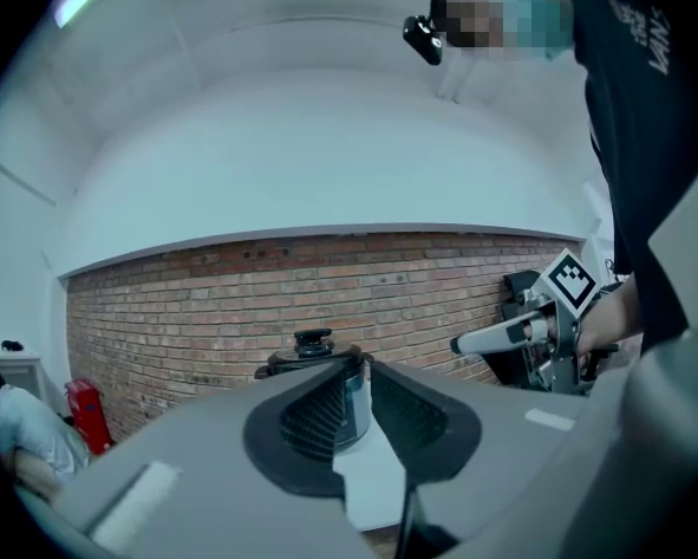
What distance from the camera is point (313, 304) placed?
78.3 centimetres

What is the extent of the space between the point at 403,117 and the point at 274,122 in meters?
0.81

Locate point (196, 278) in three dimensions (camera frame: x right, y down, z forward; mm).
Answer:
(-771, -1, 749)

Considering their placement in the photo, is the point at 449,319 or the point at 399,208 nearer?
the point at 399,208

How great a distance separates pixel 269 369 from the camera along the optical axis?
370 millimetres

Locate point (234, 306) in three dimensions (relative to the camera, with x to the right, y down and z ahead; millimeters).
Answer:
(-530, 128, 746)

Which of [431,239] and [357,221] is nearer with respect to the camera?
[357,221]

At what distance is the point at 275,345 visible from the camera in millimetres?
732

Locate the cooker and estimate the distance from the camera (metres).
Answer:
[313, 349], 0.422 metres

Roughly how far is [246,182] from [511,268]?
1.63m

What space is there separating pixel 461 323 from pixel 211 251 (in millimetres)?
1343

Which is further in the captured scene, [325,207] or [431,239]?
[431,239]

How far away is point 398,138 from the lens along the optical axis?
2.737 ft

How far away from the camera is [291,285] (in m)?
0.79

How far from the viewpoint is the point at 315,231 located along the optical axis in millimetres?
750

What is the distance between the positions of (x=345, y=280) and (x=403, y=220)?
37.7 cm

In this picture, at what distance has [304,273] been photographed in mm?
805

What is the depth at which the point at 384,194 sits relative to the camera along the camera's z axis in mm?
754
